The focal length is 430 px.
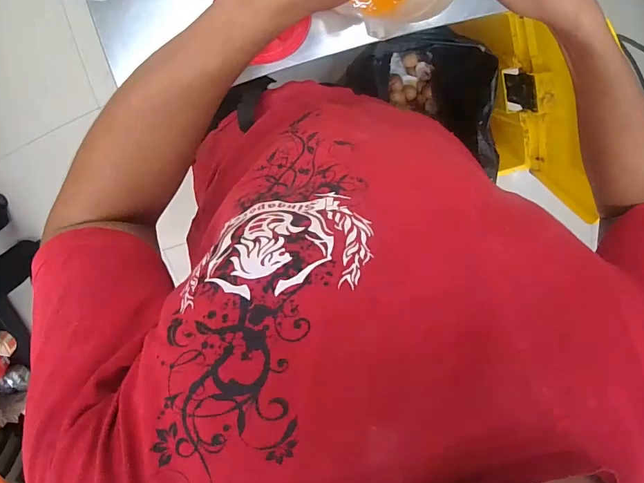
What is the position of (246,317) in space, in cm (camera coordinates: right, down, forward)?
(-3.6, 3.8, 20.4)

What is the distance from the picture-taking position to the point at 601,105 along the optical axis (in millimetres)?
291

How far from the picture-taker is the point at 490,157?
0.92m

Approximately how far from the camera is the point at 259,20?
0.862 ft

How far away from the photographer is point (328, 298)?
21.1 centimetres

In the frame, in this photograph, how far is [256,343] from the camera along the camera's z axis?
195mm

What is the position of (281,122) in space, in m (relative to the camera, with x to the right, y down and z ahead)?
(-0.039, -0.115, 0.399)

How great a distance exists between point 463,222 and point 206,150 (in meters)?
0.39

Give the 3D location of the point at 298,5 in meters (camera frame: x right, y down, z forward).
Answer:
(-0.015, -0.161, 0.260)

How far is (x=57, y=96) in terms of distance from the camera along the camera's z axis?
1493 millimetres

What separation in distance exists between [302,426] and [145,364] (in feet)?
0.28

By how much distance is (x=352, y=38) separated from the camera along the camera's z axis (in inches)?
21.65

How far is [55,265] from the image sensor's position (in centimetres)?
25.1

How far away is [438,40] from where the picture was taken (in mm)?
771
